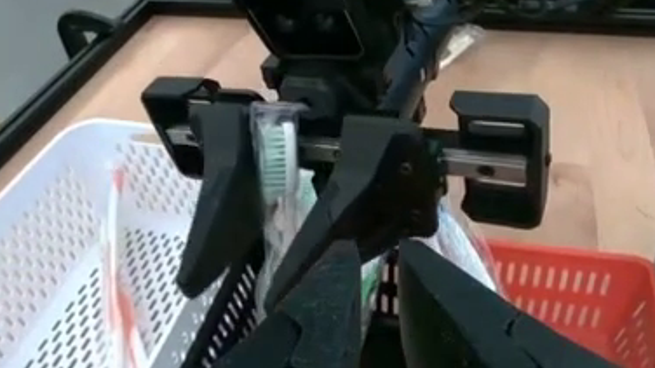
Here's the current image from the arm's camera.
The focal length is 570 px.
Operator: Suppose a calibration error shifted a marker from the green-and-white toothbrush @ (277, 164) to the red handle @ (124, 309). In which direction is the shift, left or right?
Robot: Left
Operator: If objects are stored in an array ordered by image column, with index 0 at the left, which gets the last index: the red handle @ (124, 309) or the green-and-white toothbrush @ (277, 164)?
Robot: The green-and-white toothbrush
Operator: If the image is covered over from the top downward, is the red handle @ (124, 309) hidden before the green-and-white toothbrush @ (277, 164)?
Robot: No
Operator: Picture a shutter sliding up over the image from the bottom. Which gets covered first: the red handle @ (124, 309) or the green-and-white toothbrush @ (277, 164)?
Robot: The red handle
